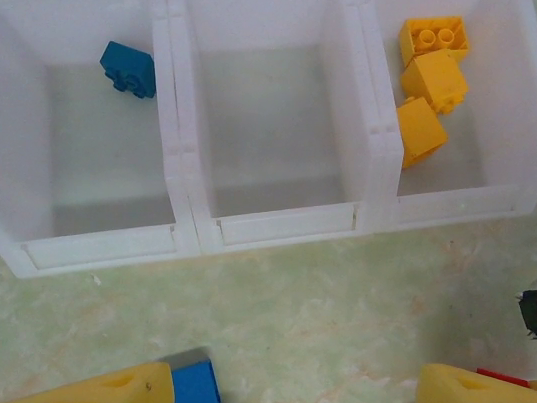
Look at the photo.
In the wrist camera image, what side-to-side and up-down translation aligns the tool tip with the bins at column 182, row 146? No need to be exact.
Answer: Left: 3 in and up: 0 in
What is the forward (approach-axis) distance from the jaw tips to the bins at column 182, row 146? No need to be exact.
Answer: 6 in
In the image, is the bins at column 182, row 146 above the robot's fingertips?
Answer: Yes
